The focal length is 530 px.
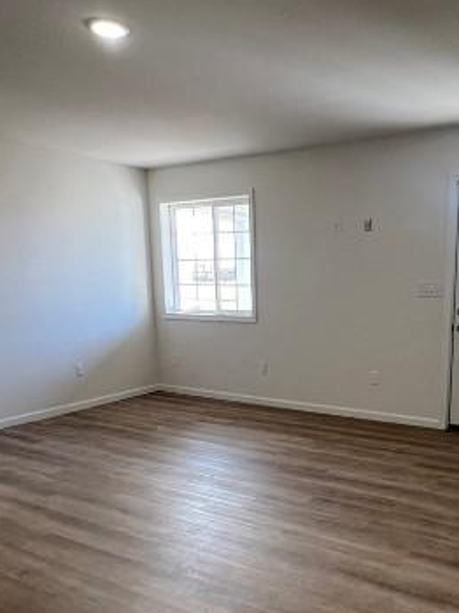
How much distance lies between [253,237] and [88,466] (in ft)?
8.77

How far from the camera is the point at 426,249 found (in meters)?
4.29

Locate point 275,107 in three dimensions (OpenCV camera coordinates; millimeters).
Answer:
(361, -1328, 3881)

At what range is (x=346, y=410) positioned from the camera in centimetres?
483

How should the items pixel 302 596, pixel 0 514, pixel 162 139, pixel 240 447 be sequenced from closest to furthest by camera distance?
pixel 302 596
pixel 0 514
pixel 240 447
pixel 162 139

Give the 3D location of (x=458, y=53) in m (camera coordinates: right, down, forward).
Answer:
(1.21, -1.30, 2.81)

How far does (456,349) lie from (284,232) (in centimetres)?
197

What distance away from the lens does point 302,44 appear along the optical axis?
2860 mm

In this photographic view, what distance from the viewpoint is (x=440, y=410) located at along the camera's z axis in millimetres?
4217

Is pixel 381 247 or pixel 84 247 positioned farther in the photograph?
pixel 84 247

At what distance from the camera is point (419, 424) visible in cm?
432

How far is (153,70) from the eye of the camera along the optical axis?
3.37 metres

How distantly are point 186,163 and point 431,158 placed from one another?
2.60 metres

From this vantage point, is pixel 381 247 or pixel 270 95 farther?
pixel 381 247

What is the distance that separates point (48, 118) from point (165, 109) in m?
0.95

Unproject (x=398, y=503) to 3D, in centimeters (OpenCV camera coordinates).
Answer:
(98, 114, 282)

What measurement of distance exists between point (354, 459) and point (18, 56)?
3120mm

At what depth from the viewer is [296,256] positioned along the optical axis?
5.10 m

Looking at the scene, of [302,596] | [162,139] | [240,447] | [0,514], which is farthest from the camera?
[162,139]

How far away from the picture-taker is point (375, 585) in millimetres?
2027

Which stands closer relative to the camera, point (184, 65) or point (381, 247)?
point (184, 65)

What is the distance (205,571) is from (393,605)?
0.85 metres

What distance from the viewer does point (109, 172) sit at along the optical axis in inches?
234
